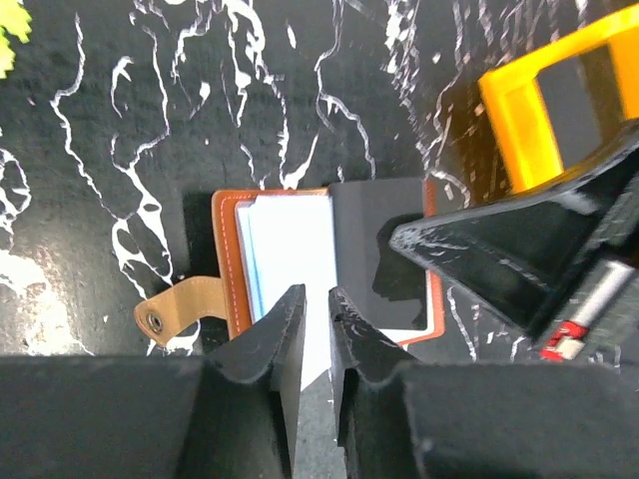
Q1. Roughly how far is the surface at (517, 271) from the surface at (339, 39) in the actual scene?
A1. About 164 mm.

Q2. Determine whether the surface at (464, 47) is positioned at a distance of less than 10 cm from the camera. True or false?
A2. False.

